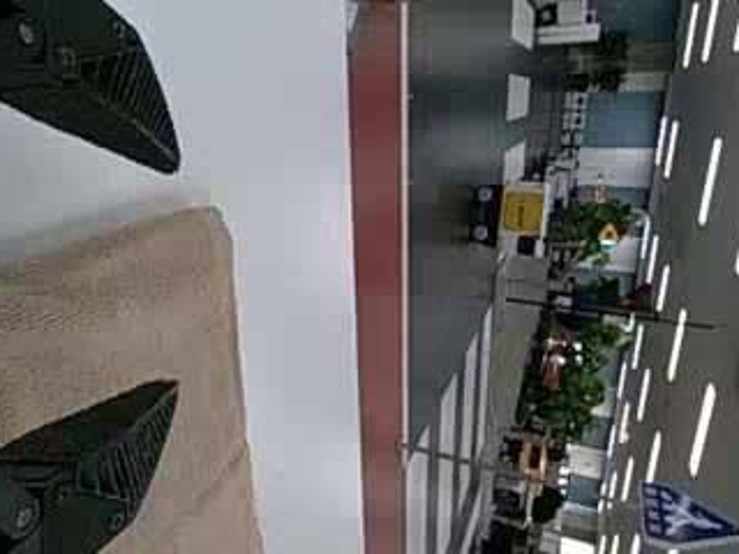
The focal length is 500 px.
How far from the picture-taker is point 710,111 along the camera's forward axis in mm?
7849

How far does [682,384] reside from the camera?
742.0 cm

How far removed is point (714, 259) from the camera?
6562 mm

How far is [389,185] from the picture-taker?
2.908 meters

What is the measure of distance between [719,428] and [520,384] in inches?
210.68

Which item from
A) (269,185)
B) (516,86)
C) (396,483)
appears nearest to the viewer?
(269,185)

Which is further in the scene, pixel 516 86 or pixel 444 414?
pixel 516 86

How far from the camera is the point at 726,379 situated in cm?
554.5

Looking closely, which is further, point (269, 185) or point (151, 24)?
point (269, 185)

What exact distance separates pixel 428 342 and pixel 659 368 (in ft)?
23.226

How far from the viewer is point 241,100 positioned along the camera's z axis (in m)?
0.357

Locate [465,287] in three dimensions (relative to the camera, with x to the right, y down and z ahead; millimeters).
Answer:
(960, 105, 5032)

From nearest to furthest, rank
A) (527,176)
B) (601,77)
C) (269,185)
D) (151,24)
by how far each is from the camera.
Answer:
(151,24), (269,185), (527,176), (601,77)

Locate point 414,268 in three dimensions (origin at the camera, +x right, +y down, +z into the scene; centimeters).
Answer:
(31.3, -5.6, 349.2)

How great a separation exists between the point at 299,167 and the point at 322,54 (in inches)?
4.21

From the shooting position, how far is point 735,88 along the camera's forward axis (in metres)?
6.564

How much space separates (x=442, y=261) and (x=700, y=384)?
4.621 m

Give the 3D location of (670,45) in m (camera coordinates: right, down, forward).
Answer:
(7.389, -5.696, 12.152)

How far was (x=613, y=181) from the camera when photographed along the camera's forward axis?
13.440 metres

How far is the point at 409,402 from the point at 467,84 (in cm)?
270.2

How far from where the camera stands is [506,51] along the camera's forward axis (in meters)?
5.676

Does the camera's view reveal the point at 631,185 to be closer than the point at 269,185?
No

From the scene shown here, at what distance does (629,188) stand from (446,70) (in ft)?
38.018
